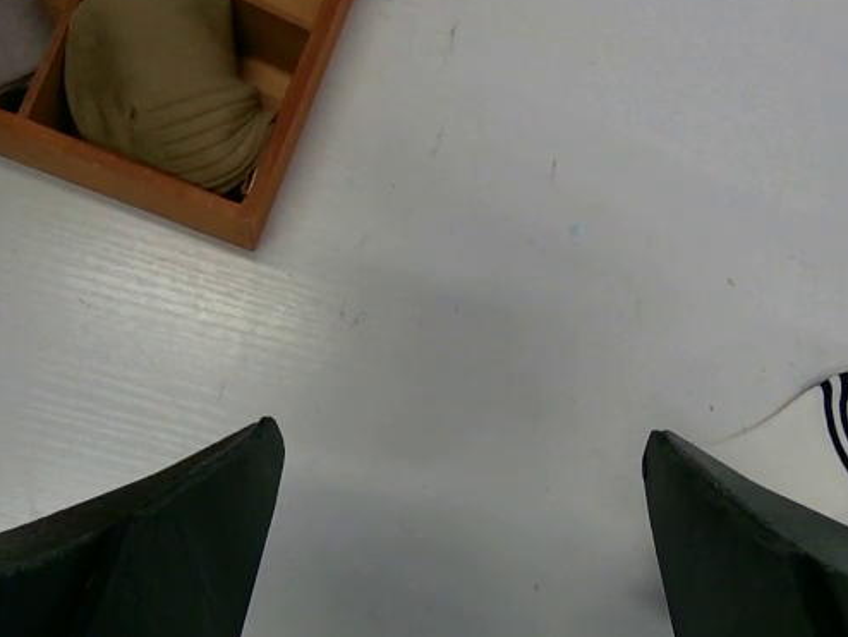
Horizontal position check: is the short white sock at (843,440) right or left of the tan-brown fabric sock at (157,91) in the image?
right
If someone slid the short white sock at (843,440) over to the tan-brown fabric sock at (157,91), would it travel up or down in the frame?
up
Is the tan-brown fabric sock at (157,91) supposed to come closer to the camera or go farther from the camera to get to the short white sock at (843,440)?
farther
